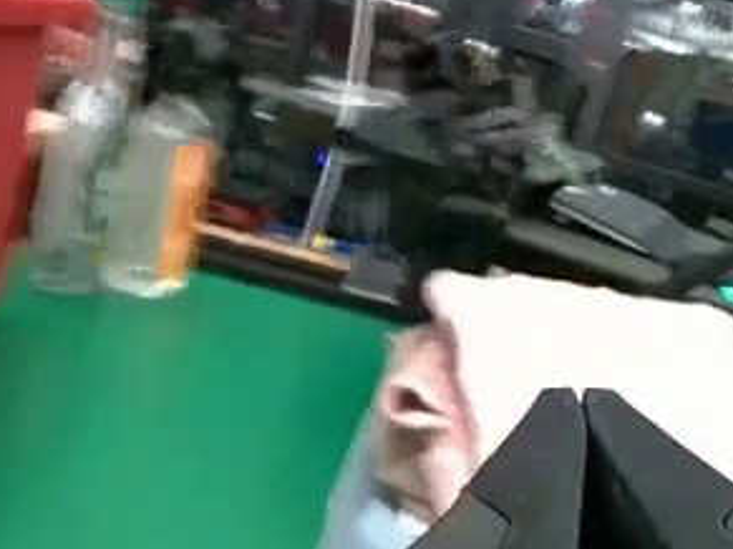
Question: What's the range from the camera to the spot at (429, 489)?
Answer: 38.7 cm

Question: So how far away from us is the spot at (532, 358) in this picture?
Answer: 43.0 cm

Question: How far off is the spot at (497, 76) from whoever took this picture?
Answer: 67.0 cm

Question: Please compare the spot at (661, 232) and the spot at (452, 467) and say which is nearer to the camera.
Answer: The spot at (452, 467)

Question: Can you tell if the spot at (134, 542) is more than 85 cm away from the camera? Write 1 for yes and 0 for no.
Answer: 0

